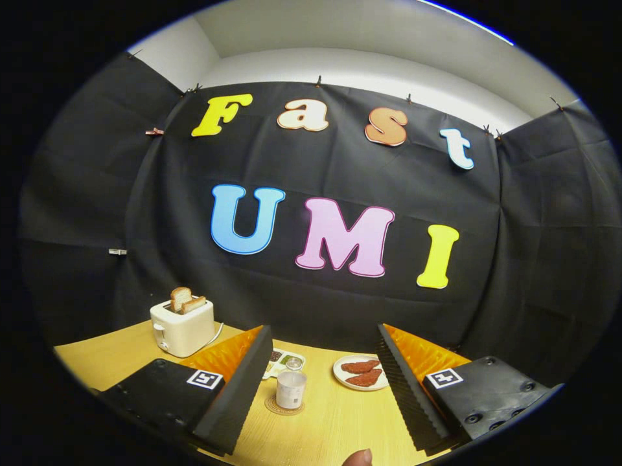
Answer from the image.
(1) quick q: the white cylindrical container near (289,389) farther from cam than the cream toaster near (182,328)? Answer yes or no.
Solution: No
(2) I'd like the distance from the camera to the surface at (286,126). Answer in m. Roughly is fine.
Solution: Roughly 0.84 m
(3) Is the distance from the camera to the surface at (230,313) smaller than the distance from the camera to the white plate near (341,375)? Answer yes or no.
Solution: No
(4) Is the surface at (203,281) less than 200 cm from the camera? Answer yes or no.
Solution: Yes
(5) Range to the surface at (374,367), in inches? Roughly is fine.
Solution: Roughly 20 in
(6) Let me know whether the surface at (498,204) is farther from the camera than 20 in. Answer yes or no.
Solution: Yes
